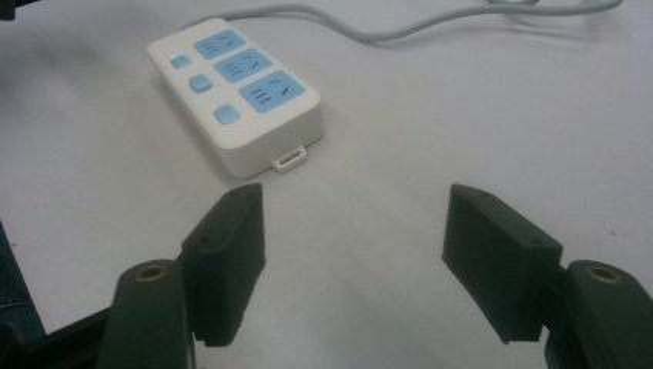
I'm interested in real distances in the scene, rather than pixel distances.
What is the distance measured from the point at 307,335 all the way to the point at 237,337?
0.106ft

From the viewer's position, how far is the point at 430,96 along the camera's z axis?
24.4cm

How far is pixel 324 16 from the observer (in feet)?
1.06

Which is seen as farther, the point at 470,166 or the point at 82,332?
the point at 470,166

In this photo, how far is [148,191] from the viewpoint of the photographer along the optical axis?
21.2cm

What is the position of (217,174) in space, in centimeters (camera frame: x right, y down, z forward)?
(-7.0, -0.6, 21.6)

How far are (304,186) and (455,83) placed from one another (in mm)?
142

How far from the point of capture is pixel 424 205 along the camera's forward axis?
0.19 meters

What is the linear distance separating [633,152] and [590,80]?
7.1 centimetres

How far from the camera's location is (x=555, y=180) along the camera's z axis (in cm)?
18.9

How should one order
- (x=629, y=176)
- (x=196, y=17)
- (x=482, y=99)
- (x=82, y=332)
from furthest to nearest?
(x=196, y=17), (x=482, y=99), (x=629, y=176), (x=82, y=332)

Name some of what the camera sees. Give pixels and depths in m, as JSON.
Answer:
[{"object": "white table", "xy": [479, 125], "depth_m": 0.221}, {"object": "white power strip", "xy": [234, 96], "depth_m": 0.217}]

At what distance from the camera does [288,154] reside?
212mm

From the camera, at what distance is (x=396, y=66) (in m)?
0.27

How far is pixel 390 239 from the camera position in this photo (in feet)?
0.58

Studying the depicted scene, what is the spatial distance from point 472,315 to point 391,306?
0.116 ft

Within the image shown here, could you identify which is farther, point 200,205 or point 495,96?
point 495,96

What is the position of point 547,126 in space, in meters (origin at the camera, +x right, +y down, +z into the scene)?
(0.143, -0.037, 0.214)
